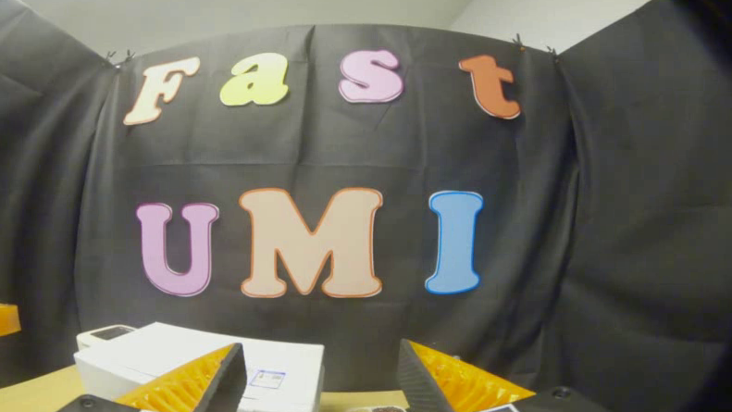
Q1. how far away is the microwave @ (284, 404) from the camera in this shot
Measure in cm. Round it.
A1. 32cm

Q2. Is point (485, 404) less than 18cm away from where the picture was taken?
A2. Yes

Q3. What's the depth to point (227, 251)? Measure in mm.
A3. 725mm

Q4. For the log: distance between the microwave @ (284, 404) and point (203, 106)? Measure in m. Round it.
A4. 0.93m

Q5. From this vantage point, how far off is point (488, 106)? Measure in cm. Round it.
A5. 85cm

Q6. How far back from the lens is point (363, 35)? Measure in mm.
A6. 896mm

